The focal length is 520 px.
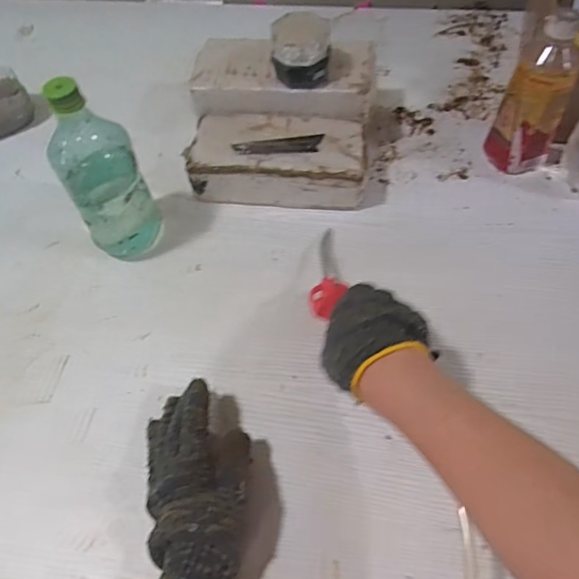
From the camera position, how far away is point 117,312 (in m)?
0.568

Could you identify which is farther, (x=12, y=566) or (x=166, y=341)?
(x=166, y=341)

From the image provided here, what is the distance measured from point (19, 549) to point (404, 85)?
0.718m

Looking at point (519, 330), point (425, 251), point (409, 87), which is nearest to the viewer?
point (519, 330)

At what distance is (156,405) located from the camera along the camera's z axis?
1.649 ft

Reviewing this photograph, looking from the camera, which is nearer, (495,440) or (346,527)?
(495,440)

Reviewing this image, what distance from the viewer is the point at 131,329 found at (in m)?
0.556

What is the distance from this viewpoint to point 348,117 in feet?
2.073

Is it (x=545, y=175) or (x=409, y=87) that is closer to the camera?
(x=545, y=175)

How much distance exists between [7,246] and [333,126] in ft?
1.368

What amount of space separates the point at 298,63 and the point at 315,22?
0.046m

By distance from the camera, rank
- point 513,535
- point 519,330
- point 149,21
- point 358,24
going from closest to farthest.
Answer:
1. point 513,535
2. point 519,330
3. point 358,24
4. point 149,21

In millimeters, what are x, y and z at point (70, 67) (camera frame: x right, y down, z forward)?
(-390, -397, 931)

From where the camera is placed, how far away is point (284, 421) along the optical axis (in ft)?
1.612

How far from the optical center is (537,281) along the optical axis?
56.8 centimetres

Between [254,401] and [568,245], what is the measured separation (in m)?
0.392

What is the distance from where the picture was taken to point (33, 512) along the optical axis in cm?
46.4

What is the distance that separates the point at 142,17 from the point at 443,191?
0.676 meters

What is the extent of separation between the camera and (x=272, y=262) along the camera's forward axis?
0.592 meters

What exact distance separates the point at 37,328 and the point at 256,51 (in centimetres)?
42.3

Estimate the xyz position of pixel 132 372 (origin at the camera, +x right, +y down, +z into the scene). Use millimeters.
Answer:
(-158, 84, 526)

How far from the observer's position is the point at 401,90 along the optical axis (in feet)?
2.431

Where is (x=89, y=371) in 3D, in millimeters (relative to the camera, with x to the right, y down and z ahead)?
(-205, 84, 534)
